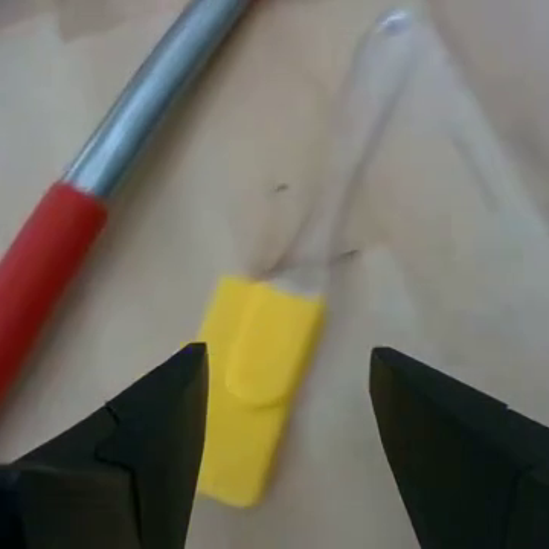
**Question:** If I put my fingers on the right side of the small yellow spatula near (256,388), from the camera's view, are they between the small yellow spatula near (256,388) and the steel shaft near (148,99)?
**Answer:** no

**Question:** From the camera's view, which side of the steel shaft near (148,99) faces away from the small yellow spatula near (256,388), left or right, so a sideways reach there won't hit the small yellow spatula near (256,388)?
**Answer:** left

